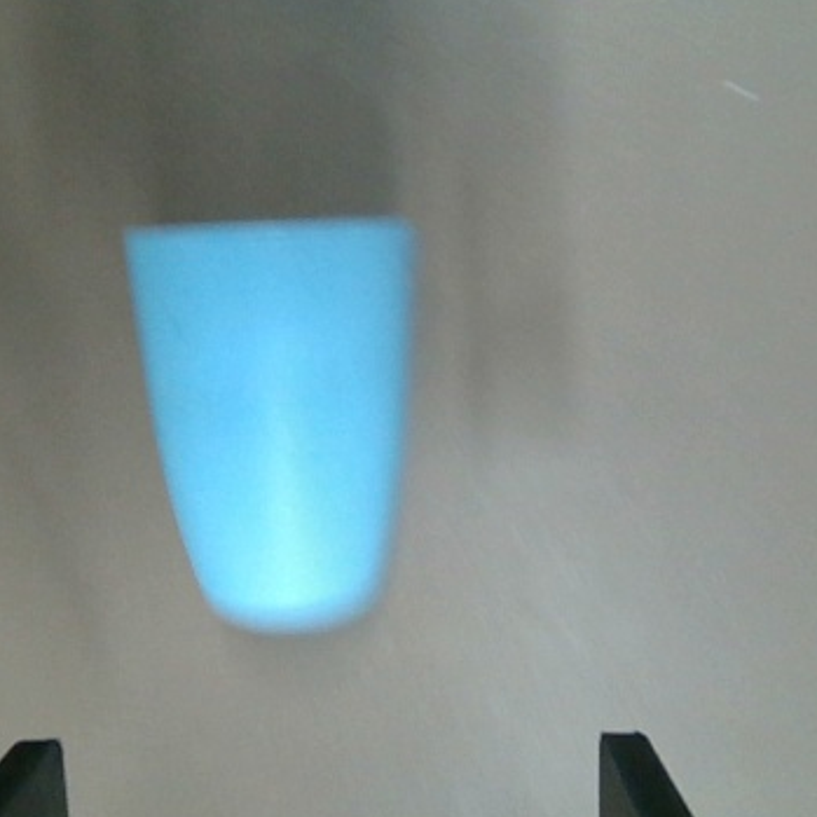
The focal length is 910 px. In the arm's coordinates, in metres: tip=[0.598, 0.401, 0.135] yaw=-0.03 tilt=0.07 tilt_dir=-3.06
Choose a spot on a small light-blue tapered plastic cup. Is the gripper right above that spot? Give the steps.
Small light-blue tapered plastic cup: at (275, 420)
Going straight down, the gripper lands at: (378, 583)
Offset right in the image ≈ -0.022 m
Offset up in the image ≈ 0.052 m
Image right, in the arm's axes = (cos(yaw), sin(yaw)) = (cos(-0.03), sin(-0.03)) = (1.000, -0.030)
Image up, in the arm's axes = (-sin(yaw), cos(yaw)) = (0.030, 1.000)
Move = offset right × image right + offset up × image up = -0.022 × (1.000, -0.030) + 0.052 × (0.030, 1.000) = (-0.020, 0.053) m
Target = tip + move = (0.598, 0.401) + (-0.020, 0.053) = (0.578, 0.454) m
Distance to move = √((-0.020)² + 0.053²) = 0.057 m
Lined up (within 0.02 m)? 0.057 ≥ 0.02, so no
